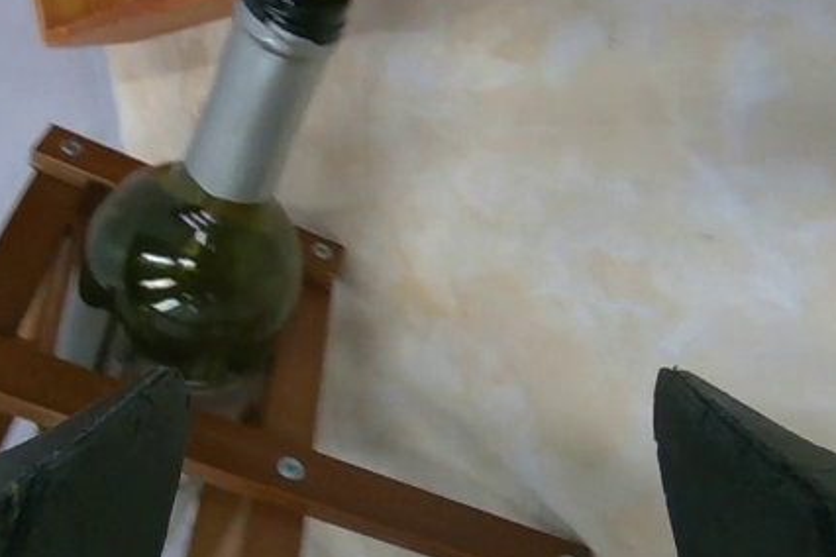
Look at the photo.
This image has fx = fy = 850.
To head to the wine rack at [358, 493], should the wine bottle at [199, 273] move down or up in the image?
down
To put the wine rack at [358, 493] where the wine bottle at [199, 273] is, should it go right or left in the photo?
left
